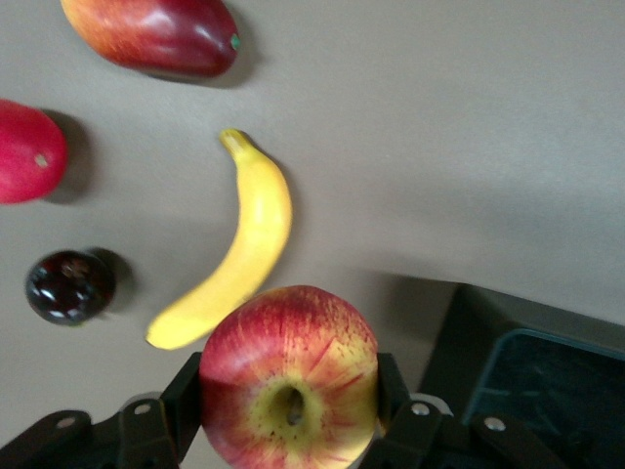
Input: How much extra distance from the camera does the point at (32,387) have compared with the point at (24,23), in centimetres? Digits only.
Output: 7.5
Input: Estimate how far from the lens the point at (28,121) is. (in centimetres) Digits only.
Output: 26.3
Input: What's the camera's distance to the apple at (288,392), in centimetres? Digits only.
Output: 13.7
